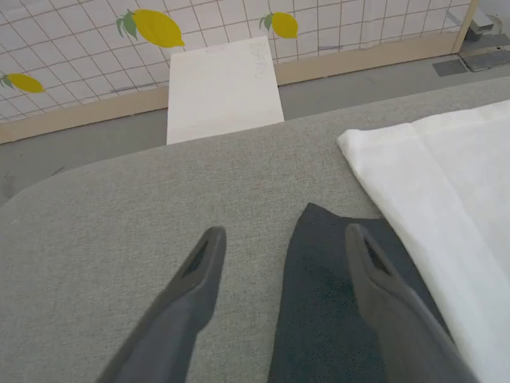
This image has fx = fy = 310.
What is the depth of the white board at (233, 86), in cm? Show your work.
Actual size ≈ 22.0 cm
Edge pixels: (168, 99), (276, 78)
Size in the image = √((276 - 168)² + (99 - 78)²) = 110 px
Depth = focal length × actual size / size in the image = 310 × 22.0 / 110 = 62.0 cm
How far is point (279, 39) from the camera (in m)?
0.680
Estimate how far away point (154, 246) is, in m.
0.232
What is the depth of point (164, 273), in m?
0.219
